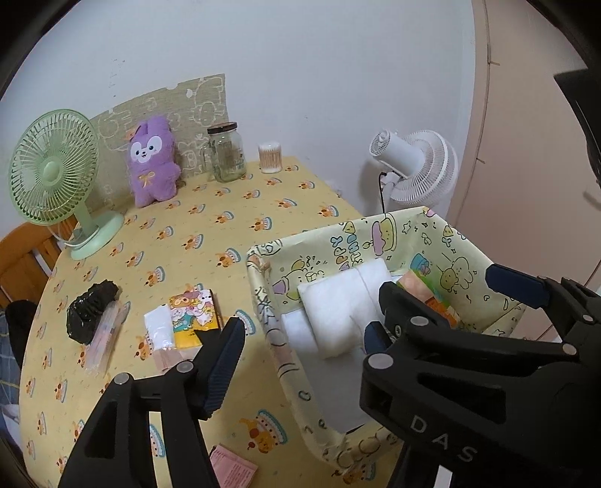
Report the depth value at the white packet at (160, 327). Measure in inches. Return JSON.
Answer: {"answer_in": 8.4}
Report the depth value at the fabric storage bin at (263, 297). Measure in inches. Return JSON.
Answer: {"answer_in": 5.5}
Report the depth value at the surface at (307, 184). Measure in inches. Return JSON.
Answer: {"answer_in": 19.1}
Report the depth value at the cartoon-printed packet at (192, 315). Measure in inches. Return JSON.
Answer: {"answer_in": 8.4}
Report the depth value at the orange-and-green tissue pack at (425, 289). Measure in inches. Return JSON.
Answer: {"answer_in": 7.6}
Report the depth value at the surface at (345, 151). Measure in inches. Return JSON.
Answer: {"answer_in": 28.0}
